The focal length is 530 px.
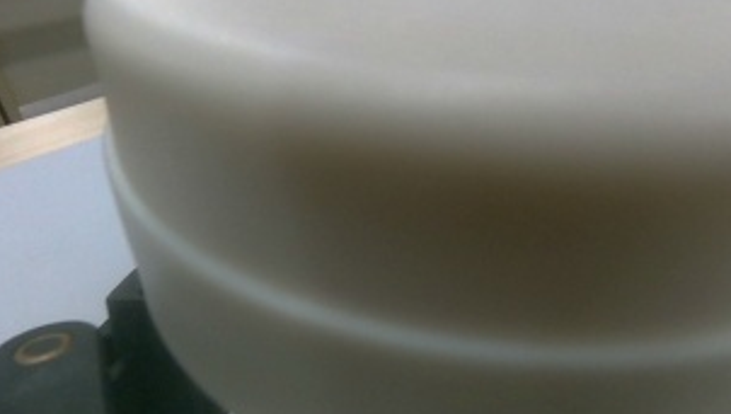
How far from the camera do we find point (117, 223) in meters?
0.267

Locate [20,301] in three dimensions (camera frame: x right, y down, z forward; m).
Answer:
(-0.141, 0.038, 0.229)

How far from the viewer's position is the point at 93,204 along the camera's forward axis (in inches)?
11.02

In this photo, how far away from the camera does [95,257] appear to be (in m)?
0.249

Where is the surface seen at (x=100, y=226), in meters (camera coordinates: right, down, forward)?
(-0.127, 0.009, 0.266)

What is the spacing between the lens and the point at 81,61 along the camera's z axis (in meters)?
1.369

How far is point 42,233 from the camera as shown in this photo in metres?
0.263

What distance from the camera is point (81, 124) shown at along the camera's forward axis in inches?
15.60

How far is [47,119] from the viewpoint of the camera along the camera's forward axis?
0.401m

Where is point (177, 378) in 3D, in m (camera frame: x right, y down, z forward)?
(-0.028, 0.025, 0.082)

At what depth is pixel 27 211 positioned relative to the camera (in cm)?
27.6

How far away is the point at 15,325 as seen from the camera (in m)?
0.219
